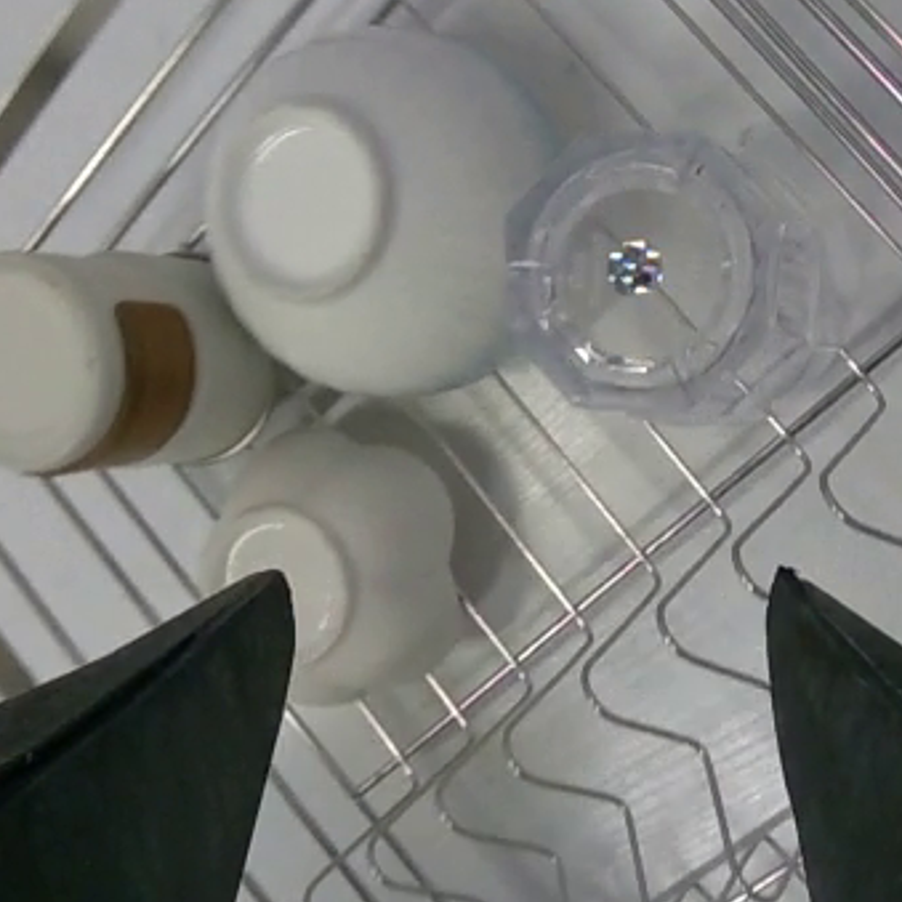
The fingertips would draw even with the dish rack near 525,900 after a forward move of 5 centimeters.
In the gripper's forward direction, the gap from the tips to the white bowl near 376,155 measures 17 centimeters.
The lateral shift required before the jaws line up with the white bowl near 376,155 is 5 centimeters left.
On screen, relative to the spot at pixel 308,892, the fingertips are higher.
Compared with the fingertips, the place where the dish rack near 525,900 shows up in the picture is lower.
